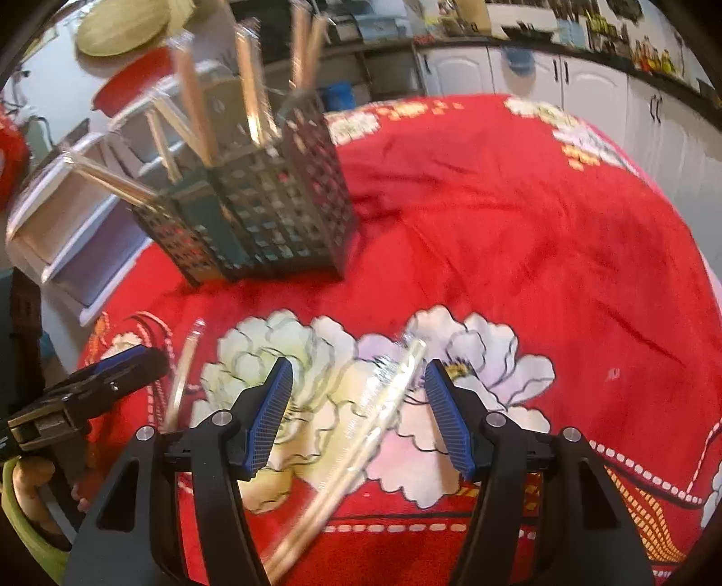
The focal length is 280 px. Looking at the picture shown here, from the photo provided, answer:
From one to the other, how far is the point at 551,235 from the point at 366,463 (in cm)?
17.8

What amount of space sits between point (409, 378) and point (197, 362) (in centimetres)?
15.2

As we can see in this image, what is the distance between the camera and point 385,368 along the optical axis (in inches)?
5.60

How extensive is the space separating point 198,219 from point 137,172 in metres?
0.586

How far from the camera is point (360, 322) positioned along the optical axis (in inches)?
6.54

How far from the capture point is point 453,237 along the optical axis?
0.177 m

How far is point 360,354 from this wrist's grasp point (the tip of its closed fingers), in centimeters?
2.3

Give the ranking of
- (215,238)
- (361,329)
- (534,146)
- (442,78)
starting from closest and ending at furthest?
(361,329)
(215,238)
(534,146)
(442,78)

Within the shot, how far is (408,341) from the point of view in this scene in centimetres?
14.8

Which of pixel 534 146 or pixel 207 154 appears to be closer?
pixel 207 154

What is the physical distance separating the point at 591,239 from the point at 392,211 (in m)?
0.157

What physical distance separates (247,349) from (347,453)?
3.82 inches

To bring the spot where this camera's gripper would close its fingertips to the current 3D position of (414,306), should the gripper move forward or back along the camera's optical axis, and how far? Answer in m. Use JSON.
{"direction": "forward", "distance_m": 0.031}

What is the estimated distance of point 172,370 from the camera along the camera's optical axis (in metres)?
0.183

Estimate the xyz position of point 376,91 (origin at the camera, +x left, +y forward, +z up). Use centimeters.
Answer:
(-11.4, 142.3, 131.7)

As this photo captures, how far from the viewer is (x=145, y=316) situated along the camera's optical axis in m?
0.246

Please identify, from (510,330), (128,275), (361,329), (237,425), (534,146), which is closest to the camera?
(237,425)

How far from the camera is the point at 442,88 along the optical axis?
4.090 feet

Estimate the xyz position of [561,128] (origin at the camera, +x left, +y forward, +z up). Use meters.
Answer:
(-0.296, 0.266, 0.246)

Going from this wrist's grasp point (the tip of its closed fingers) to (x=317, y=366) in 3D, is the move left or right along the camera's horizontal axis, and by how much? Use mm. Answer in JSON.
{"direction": "left", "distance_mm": 25}

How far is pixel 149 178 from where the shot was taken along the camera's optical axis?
0.506 m

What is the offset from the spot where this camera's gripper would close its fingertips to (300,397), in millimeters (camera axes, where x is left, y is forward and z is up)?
(34, 17, -20)

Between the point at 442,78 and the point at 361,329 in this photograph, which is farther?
the point at 442,78

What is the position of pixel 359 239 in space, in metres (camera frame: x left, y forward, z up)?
(-0.001, 0.213, 0.044)

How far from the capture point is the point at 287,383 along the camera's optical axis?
112 mm

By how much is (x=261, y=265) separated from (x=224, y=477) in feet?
0.582
